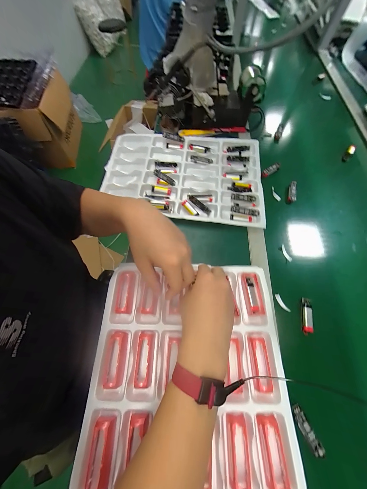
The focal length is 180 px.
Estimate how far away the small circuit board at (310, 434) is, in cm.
29.8
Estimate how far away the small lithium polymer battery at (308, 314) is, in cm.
37.5
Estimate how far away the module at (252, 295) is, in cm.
35.5
